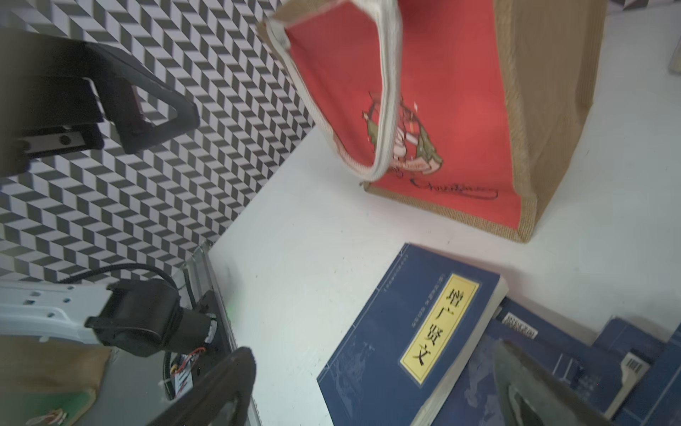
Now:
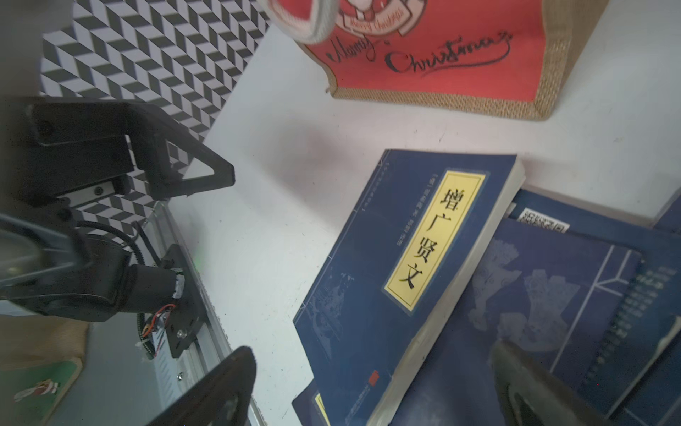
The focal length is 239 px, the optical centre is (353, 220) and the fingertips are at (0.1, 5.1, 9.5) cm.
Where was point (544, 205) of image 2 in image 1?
[521, 312]
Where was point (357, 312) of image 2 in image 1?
[376, 380]
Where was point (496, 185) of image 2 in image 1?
[486, 294]
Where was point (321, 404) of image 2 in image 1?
out of view
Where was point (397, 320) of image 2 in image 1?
[409, 390]
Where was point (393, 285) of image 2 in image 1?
[407, 360]
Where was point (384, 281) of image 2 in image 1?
[400, 355]
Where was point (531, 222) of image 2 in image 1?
[512, 324]
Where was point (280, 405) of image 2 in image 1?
out of view
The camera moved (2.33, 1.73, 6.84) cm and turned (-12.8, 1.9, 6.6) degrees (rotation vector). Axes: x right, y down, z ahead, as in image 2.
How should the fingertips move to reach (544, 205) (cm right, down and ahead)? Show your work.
In image 1: (521, 312)
Lens distortion: small
Without the rotation = (521, 312) rotated by (12.8, -1.9, -6.6) degrees = (508, 236)
Disparity in x = 508 - 544 = -36 px
Pixels from centre = 508 - 353 = 155 px
Depth = (focal length × move right - pixels from centre × move ahead) / disparity = (239 × 2.33 - 155 × 6.84) / (-36) = (556.87 - 1060.2) / (-36) = -503.33 / (-36) = 14.0 cm
Right of the camera = (x - centre x) × depth / focal length = (544 - 353) × 14.0 / 239 = 11.2 cm
Down from the camera = (y - centre y) × depth / focal length = (205 - 220) × 14.0 / 239 = -0.9 cm
From the fingertips = (right, down, depth) - fingertips = (11.2, -0.9, 14.0) - (0.1, 5.1, 9.5) = (11.1, -6.0, 4.5) cm
Between the fingers? no
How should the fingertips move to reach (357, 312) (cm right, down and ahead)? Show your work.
In image 1: (376, 380)
Lens distortion: small
Without the rotation = (376, 380) rotated by (12.8, -1.9, -6.6) degrees = (379, 309)
Disparity in x = 379 - 357 = 22 px
Pixels from centre = 379 - 353 = 26 px
Depth = (focal length × move right - pixels from centre × move ahead) / disparity = (239 × 2.33 - 26 × 6.84) / 22 = (556.87 - 177.84) / 22 = 379.03 / 22 = 17.2 cm
Right of the camera ≈ 0.2 cm
Down from the camera ≈ 6.2 cm
From the fingertips = (right, down, depth) - fingertips = (0.2, 6.2, 17.2) - (0.1, 5.1, 9.5) = (0.1, 1.1, 7.7) cm
Between the fingers? no
